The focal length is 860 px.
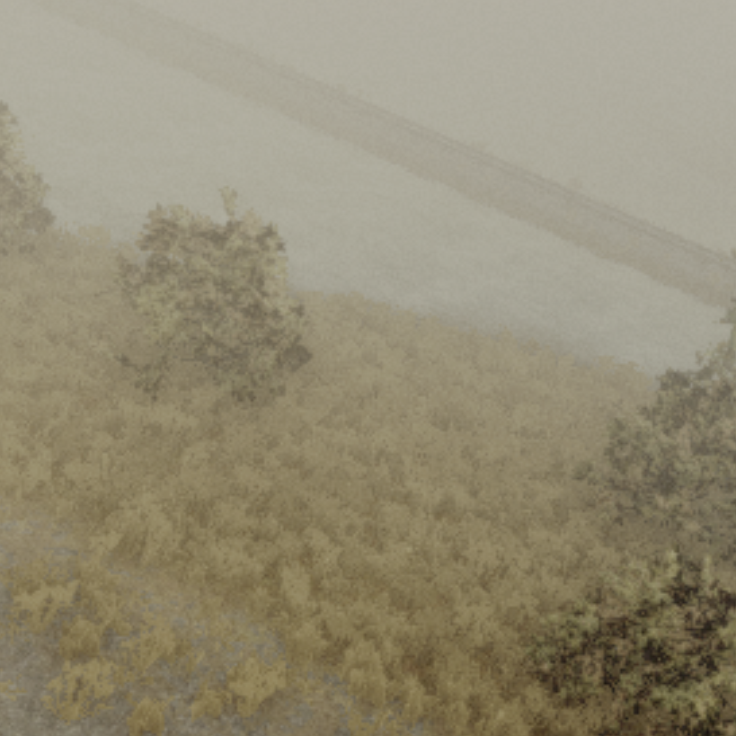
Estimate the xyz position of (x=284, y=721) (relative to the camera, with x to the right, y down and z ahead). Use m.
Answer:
(-0.85, 3.77, 10.68)

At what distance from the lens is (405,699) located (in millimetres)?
11442

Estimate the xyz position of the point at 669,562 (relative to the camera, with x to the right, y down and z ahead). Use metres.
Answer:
(3.83, 2.35, 11.16)

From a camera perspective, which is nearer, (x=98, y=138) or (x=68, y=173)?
(x=68, y=173)

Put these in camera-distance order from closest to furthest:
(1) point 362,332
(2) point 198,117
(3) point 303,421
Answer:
(3) point 303,421
(1) point 362,332
(2) point 198,117

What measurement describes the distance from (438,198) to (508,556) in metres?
20.2

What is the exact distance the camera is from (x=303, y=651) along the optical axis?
11.5 metres

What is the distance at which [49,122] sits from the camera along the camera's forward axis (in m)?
25.6

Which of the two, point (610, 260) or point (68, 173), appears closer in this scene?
point (68, 173)

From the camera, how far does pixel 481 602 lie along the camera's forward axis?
1242cm

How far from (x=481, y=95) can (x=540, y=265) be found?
33.9 meters

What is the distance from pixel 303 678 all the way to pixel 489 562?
3.64m

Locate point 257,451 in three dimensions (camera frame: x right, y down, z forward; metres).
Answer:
(-1.70, 1.19, 14.61)

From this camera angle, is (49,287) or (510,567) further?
(49,287)

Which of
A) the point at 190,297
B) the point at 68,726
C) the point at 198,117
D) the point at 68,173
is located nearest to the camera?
the point at 68,726

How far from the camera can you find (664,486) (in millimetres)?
15348

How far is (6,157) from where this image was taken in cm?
1585

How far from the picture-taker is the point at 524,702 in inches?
475

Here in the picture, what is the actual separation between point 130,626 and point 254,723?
1756 millimetres

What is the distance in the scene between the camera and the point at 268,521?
13.2 metres
